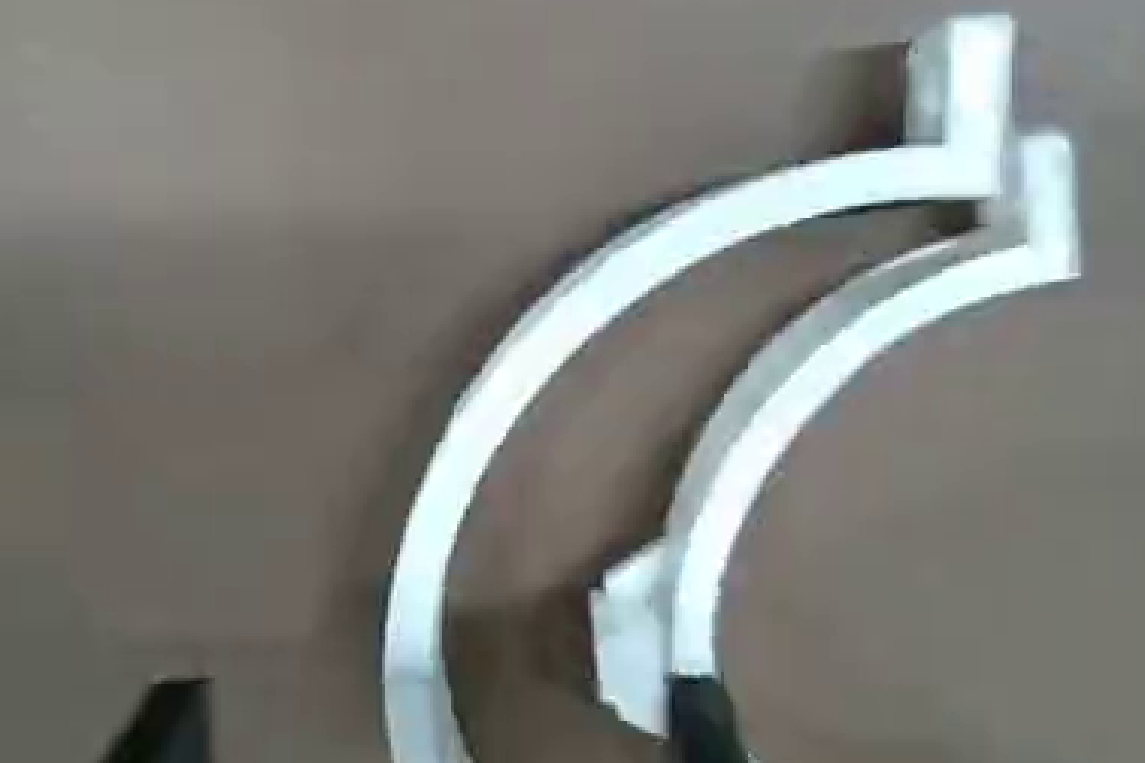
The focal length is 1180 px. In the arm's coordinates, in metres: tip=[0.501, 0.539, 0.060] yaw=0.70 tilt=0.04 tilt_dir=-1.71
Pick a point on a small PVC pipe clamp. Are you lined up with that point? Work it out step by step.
Small PVC pipe clamp: pixel (798, 364)
Where the gripper would land: (464, 607)
Offset right in the picture ~ 0.050 m
Offset up in the picture ~ 0.043 m
Picture right, in the arm's axes = (cos(yaw), sin(yaw)) = (cos(0.70), sin(0.70)) = (0.765, 0.644)
Picture up, in the arm's axes = (-sin(yaw), cos(yaw)) = (-0.644, 0.765)
Move = offset right * picture right + offset up * picture up = 0.050 * (0.765, 0.644) + 0.043 * (-0.644, 0.765) = (0.011, 0.065) m
Target = tip + move = (0.501, 0.539) + (0.011, 0.065) = (0.512, 0.604) m
Distance to move = sqrt(0.011**2 + 0.065**2) = 0.066 m
Lined up (within 0.02 m)? 0.066 >= 0.02, so no
